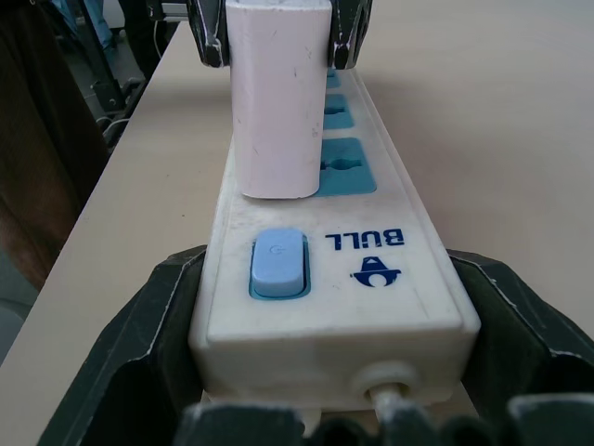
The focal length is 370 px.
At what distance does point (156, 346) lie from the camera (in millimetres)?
59

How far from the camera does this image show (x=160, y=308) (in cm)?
6.6

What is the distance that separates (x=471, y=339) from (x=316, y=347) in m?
0.03

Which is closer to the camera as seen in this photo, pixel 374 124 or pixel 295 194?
pixel 295 194

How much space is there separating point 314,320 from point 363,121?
0.09 metres

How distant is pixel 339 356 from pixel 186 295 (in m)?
0.03

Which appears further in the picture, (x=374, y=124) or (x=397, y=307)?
(x=374, y=124)

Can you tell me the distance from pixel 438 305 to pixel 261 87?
6.1 cm

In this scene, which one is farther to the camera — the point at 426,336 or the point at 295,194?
the point at 295,194

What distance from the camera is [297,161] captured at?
0.09 metres

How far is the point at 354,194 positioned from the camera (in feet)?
0.32

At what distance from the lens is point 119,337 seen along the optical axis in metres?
0.06

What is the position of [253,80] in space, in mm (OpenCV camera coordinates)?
(-9, -33, 84)

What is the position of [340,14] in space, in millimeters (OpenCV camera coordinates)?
(11, -46, 81)

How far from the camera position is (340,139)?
12.4 cm

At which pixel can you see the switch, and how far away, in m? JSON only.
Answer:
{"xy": [279, 263], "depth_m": 0.077}

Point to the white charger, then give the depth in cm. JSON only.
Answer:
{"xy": [276, 98], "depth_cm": 8.6}

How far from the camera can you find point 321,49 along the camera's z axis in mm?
82

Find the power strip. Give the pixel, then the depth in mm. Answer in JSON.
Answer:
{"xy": [371, 278], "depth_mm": 77}

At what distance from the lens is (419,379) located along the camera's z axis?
0.242 feet
